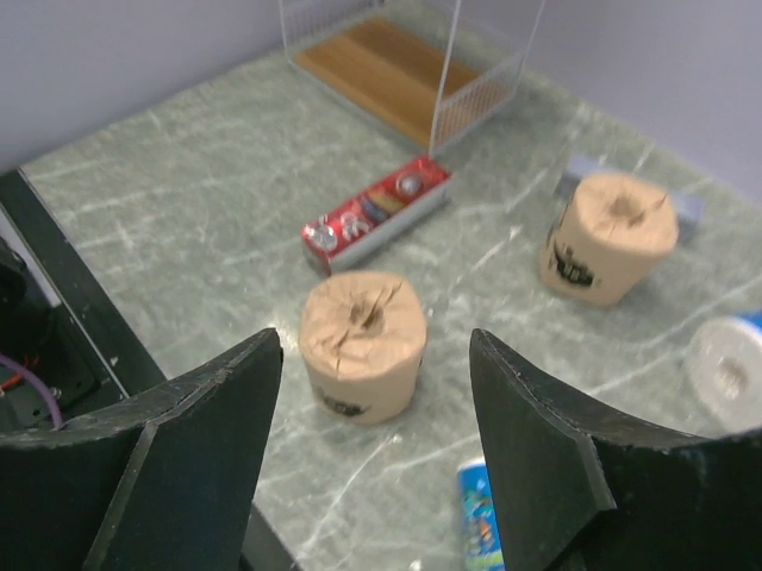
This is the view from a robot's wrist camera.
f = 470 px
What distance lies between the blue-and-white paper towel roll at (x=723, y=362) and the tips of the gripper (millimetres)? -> Approximately 438 mm.
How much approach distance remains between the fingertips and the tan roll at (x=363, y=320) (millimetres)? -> Approximately 147 mm.
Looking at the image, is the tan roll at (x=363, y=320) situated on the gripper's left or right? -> Left.
